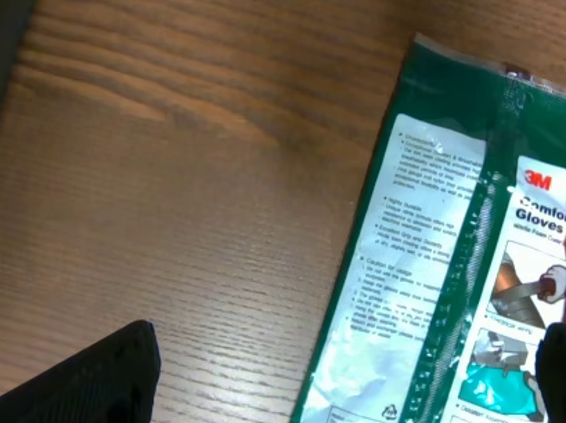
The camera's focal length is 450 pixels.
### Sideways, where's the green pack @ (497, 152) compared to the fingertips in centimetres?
8.5 cm right or so.

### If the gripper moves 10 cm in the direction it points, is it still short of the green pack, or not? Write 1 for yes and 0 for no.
1

